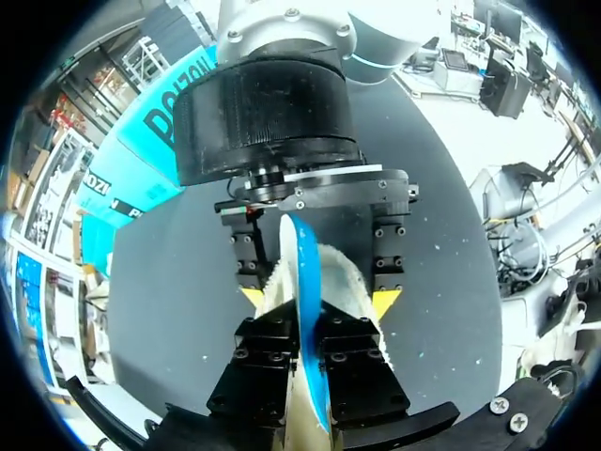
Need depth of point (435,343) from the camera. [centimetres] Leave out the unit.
12.5
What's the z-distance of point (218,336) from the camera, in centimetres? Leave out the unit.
17.5
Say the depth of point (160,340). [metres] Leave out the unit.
0.190
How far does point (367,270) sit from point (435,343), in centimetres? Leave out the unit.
9.5
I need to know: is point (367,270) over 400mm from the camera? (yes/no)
no
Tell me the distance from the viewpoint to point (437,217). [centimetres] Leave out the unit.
16.2
